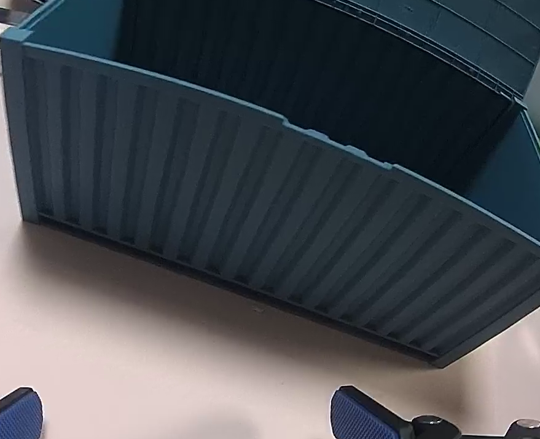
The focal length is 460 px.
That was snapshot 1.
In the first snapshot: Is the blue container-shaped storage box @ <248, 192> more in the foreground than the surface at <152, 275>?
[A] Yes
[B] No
A
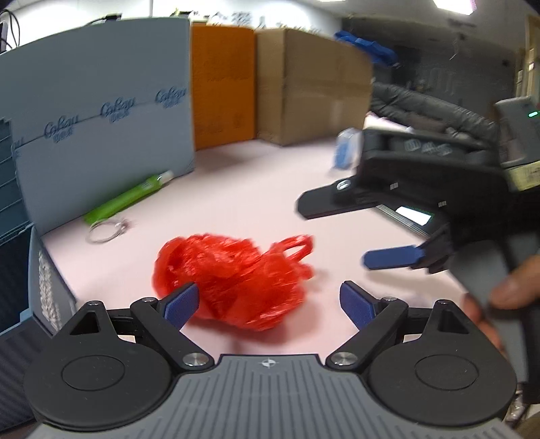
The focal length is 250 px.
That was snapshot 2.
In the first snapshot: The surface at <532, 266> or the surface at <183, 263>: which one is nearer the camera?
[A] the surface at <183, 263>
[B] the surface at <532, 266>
B
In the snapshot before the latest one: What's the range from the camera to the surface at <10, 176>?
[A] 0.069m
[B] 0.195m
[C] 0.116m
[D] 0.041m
B
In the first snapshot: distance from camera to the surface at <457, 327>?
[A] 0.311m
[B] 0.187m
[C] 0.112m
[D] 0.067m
B
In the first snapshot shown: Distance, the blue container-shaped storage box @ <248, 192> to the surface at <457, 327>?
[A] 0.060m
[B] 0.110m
B
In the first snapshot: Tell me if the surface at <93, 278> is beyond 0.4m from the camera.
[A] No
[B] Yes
A
